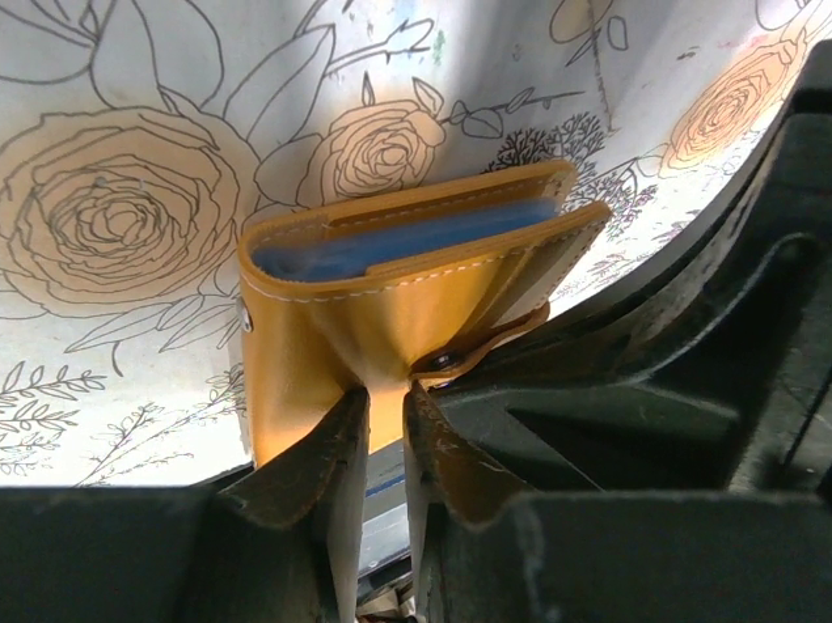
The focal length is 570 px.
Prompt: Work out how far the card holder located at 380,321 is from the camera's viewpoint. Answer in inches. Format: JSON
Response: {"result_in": 4.2}

